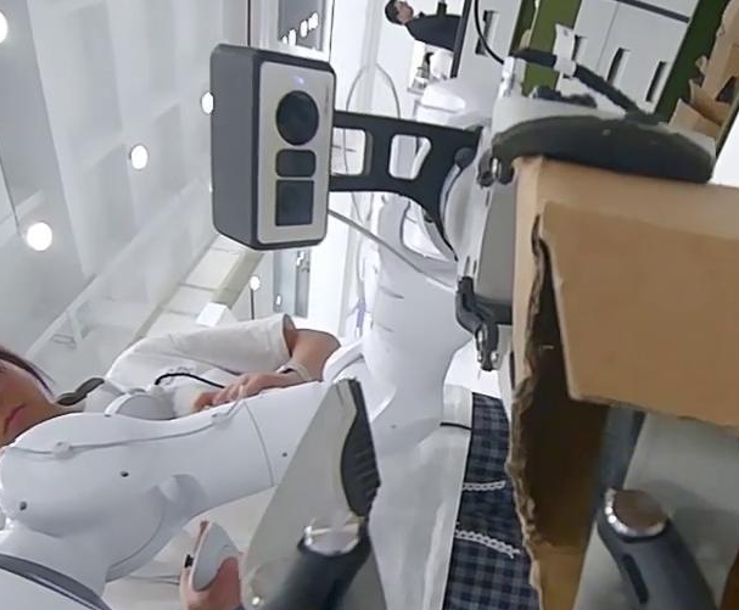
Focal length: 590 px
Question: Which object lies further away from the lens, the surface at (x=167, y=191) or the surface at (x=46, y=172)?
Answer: surface at (x=167, y=191)

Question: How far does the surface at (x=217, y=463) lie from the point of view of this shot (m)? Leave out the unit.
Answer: 0.54

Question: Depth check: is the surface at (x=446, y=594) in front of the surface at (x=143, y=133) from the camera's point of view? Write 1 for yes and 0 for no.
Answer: 1

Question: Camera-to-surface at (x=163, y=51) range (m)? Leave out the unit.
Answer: 5.71

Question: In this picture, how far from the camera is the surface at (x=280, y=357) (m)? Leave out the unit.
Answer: 0.88

